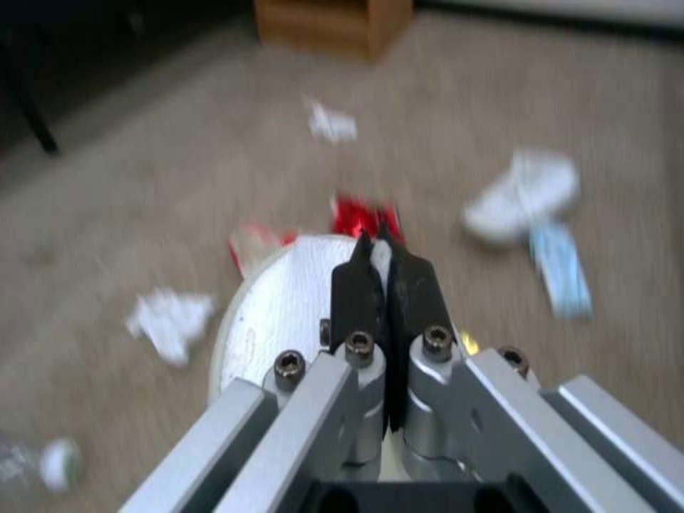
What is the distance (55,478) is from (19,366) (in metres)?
0.185

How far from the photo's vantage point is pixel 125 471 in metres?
0.393

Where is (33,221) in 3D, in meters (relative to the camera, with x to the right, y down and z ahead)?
(-0.629, -0.052, 0.694)

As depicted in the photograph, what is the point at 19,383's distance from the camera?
0.469 metres

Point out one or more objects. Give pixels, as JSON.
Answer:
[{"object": "clear bottle", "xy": [29, 466]}]

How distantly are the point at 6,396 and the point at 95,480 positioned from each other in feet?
0.613

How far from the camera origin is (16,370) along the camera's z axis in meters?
0.482

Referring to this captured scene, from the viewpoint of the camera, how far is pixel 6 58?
2.105 feet

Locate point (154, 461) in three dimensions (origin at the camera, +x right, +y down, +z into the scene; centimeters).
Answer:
(-22.0, 18.0, 39.9)

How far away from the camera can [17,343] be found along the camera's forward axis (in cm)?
51.1

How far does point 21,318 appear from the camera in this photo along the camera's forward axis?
53.9cm

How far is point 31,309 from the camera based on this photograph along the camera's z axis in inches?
21.65

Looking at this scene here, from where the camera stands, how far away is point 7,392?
46.2 centimetres
